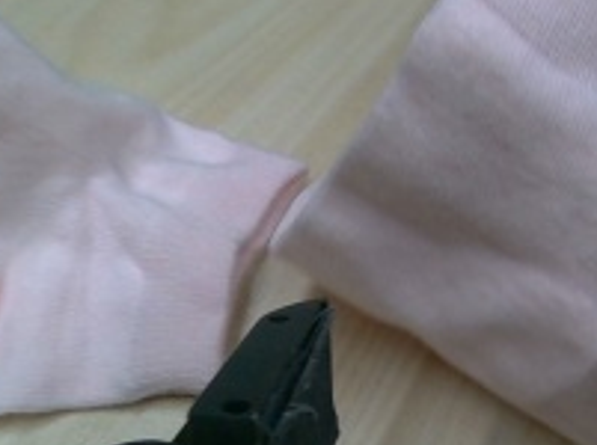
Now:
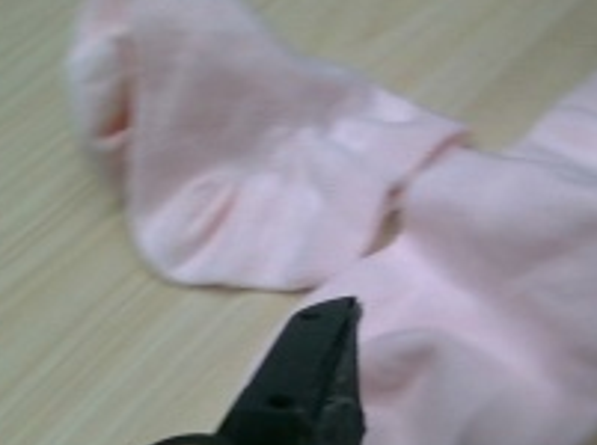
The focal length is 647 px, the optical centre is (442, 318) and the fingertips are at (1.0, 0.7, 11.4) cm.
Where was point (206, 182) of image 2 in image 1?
out of view
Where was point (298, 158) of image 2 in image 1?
[96, 218]
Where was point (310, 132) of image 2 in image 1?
[105, 181]
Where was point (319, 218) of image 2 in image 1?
[147, 297]
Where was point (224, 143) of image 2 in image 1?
out of view
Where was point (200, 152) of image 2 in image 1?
out of view
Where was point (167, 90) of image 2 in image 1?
out of view
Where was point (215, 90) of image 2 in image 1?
out of view
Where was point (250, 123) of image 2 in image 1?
[12, 174]
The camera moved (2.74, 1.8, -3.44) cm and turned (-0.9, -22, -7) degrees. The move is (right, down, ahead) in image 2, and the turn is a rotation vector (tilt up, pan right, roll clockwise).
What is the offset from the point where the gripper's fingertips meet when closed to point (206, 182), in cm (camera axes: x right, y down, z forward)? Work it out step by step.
Match in image 1: out of view, so can't triangulate
Depth: about 18.7 cm
Right of the camera = (x - centre x) * depth / focal length = (206 - 442) * 18.7 / 647 = -6.8 cm
Down from the camera = (y - centre y) * depth / focal length = (182 - 318) * 18.7 / 647 = -3.9 cm
Offset = (right, down, depth) - fingertips = (-6.8, -3.9, 18.7) - (1.0, 0.7, 11.4) = (-7.8, -4.6, 7.3) cm
If I closed now, would that point be between the fingertips? no
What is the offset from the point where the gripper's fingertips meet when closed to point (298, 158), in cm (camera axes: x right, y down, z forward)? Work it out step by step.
Match in image 1: (96, 218)
Lens distortion: small
Corrected for the turn = (96, 218) rotated by (0.9, 22, 7) degrees = (385, 196)
Parallax in x = 385 - 298 = 87 px
Pixels from centre = 385 - 442 = -57 px
Depth = (focal length * move right - pixels from centre * move ahead) / parallax = (647 * 2.74 - (-57) * (-3.44)) / 87 = (1772.78 - 196.08) / 87 = 1576.7 / 87 = 18.1 cm
Right of the camera = (x - centre x) * depth / focal length = (298 - 442) * 18.1 / 647 = -4.0 cm
Down from the camera = (y - centre y) * depth / focal length = (158 - 318) * 18.1 / 647 = -4.5 cm
Offset = (right, down, depth) - fingertips = (-4.0, -4.5, 18.1) - (1.0, 0.7, 11.4) = (-5.0, -5.2, 6.7) cm
If I closed now, would that point be between the fingertips? no
